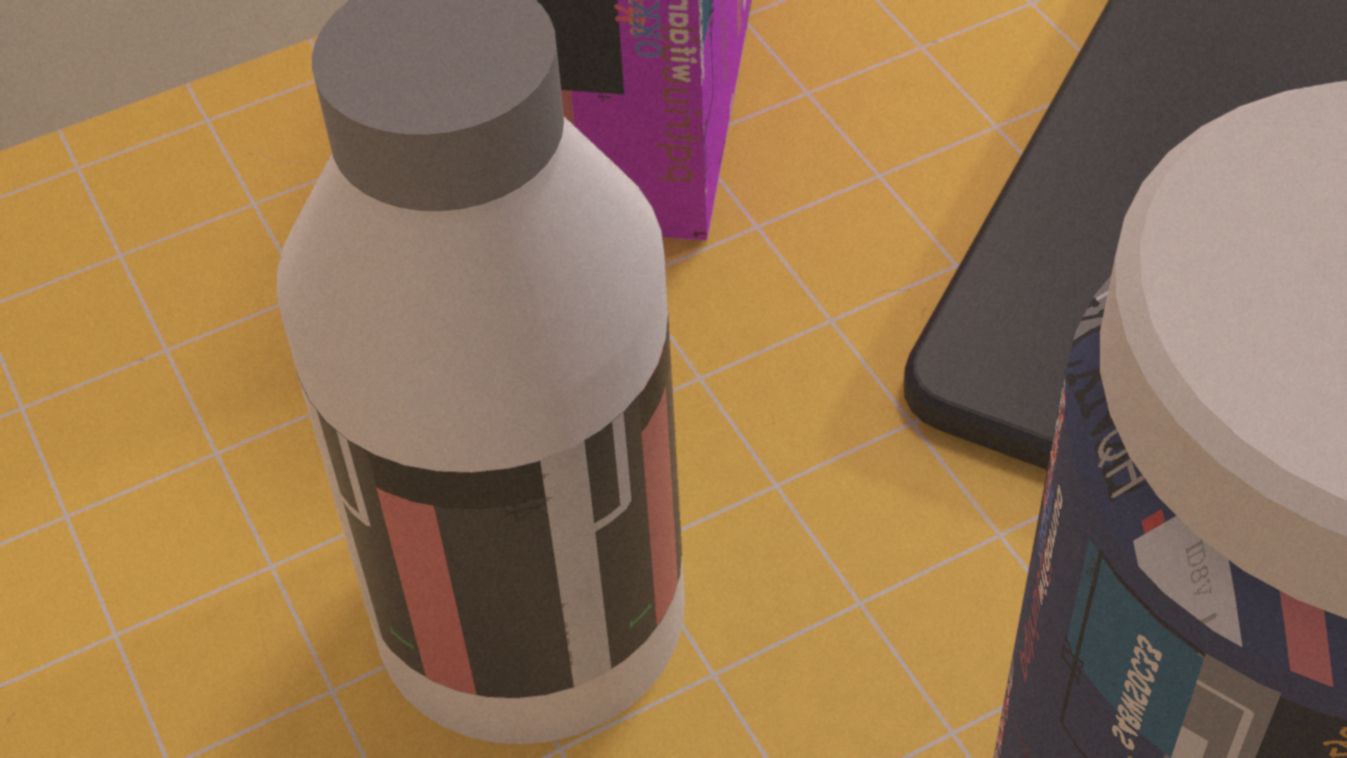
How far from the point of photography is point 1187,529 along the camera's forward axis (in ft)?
0.593

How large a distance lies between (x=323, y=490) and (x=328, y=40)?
0.429 ft

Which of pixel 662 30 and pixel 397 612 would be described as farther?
pixel 662 30

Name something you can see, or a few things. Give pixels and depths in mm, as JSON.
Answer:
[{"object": "bottle", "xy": [487, 372], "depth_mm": 251}]

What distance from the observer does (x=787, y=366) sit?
36.9 cm

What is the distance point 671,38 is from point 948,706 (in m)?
0.127

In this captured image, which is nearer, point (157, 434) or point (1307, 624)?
point (1307, 624)

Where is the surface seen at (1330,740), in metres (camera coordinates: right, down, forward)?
(0.061, 0.033, 0.181)

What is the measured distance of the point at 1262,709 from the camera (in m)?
0.182

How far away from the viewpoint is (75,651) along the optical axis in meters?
0.335

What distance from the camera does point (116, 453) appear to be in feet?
1.188

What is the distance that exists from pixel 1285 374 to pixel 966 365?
0.611 feet

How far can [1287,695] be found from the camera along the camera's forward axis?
0.179m

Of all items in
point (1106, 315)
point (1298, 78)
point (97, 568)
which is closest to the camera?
point (1106, 315)

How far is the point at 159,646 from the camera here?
33.5cm

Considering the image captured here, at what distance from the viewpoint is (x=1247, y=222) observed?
18.3cm

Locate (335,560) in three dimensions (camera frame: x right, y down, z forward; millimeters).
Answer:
(-60, 32, 345)
